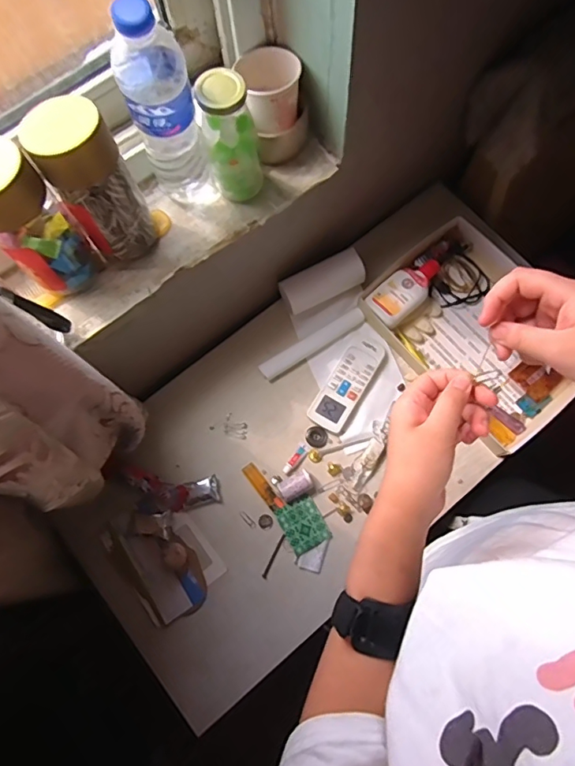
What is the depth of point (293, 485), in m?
0.672
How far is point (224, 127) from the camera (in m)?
0.510
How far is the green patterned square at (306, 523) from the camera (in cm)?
67.6
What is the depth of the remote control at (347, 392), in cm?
72.2
